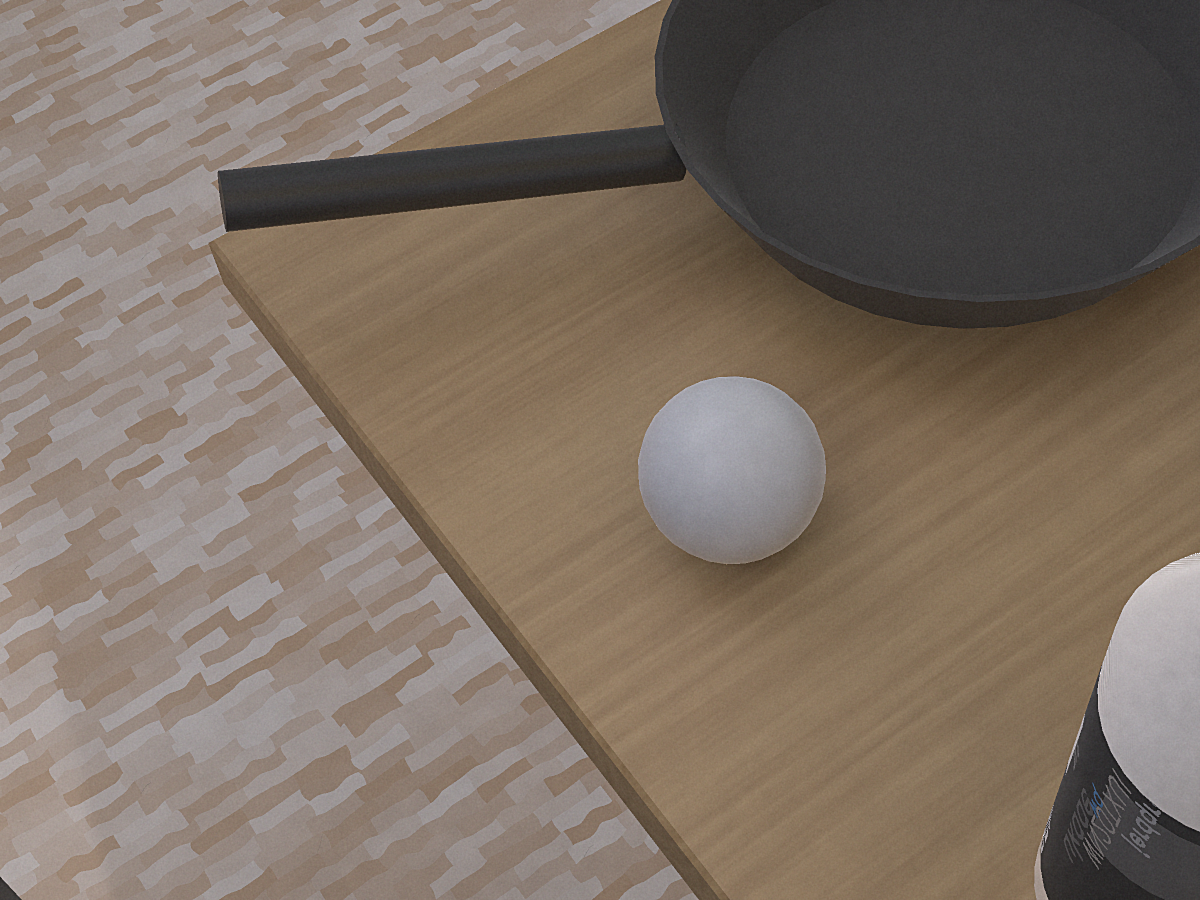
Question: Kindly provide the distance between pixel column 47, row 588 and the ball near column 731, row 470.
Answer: about 1.086 meters

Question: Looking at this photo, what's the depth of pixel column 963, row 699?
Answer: about 0.577 meters

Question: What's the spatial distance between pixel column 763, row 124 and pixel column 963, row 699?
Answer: about 0.264 meters

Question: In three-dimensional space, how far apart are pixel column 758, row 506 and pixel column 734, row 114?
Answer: about 0.224 meters

